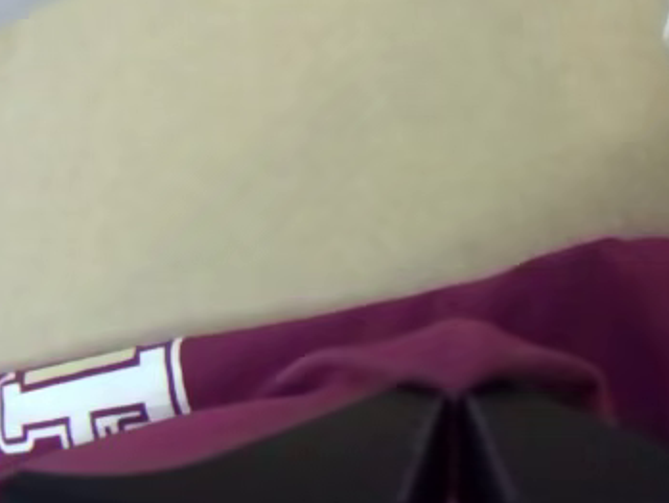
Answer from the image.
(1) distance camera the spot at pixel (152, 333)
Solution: approximately 8.8 in
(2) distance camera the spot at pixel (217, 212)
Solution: approximately 8.7 in
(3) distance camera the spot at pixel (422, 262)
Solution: approximately 7.5 in
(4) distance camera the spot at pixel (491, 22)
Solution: approximately 7.7 in
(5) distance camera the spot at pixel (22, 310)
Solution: approximately 10.0 in
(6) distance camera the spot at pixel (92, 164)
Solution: approximately 9.9 in
